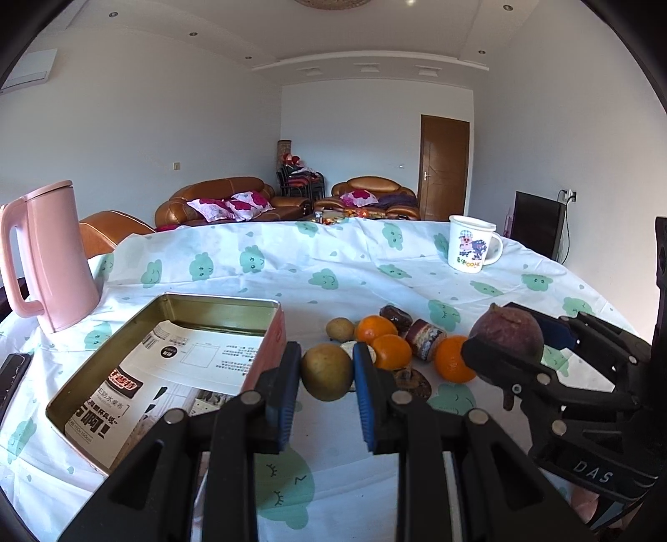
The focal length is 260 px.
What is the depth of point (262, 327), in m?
0.256
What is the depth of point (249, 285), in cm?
36.8
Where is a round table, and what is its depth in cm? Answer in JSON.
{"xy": [292, 258], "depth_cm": 45.4}
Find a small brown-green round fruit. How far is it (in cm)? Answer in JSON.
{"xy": [327, 372], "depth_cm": 10.4}
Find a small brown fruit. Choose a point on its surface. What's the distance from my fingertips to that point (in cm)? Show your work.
Where the fingertips would meet: at (325, 351), depth ≈ 13.1 cm
Small brown fruit: at (339, 329), depth ≈ 25.1 cm
Ahead = object depth - fingertip depth = 25.1 - 13.1 = 12.0 cm
Right of the fingertips ≈ 1.4 cm
Down from the fingertips ≈ 0.9 cm
Straight-line distance = sqrt(ahead^2 + right^2 + down^2) = sqrt(12.0^2 + 1.4^2 + 0.9^2) = 12.1 cm
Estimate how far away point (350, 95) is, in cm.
363.4
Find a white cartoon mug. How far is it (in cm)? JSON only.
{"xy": [471, 243], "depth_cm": 41.6}
